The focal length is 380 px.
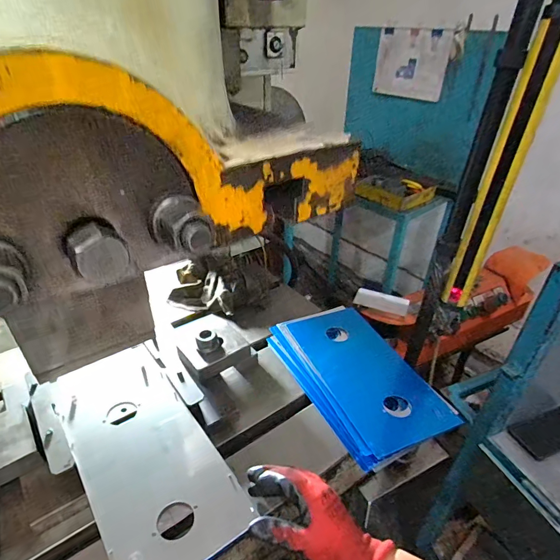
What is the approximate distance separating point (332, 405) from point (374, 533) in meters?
1.036

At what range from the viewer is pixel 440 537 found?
3.538ft

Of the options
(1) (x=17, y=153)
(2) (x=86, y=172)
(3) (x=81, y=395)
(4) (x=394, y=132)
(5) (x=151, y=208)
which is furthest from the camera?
(4) (x=394, y=132)

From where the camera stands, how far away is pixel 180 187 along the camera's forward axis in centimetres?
25.5

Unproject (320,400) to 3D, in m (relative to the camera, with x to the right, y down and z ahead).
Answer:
(0.062, 0.186, 0.572)

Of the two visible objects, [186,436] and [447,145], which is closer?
[186,436]

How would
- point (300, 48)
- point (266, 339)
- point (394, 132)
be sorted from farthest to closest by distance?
point (300, 48), point (394, 132), point (266, 339)

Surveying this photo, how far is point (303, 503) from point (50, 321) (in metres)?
0.354

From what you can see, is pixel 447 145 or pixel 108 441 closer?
pixel 108 441

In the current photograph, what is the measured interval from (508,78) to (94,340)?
593 millimetres

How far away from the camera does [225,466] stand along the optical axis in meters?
0.439

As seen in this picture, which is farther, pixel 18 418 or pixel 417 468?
pixel 417 468

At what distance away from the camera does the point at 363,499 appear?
1.317m

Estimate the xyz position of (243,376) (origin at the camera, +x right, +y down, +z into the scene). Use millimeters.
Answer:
(-62, 167, 637)

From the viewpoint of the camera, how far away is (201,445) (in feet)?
1.509

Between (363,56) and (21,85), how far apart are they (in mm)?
1717

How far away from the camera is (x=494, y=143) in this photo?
0.490 m

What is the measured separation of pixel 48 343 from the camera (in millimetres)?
432

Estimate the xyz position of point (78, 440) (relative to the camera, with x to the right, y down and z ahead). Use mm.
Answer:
(-256, 203, 459)

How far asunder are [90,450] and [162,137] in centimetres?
39.9

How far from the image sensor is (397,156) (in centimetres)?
168.6

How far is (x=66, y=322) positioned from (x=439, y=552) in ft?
4.010

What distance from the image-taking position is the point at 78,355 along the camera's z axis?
46.2cm
